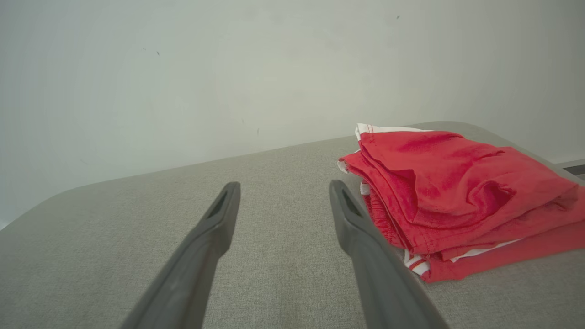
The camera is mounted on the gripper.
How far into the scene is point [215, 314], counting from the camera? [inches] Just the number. 7.9
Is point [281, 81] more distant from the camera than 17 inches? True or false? True.
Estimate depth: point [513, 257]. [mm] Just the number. 186
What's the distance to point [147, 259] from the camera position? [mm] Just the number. 267
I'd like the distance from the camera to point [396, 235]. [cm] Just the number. 20.4
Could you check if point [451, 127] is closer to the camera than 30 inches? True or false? True.
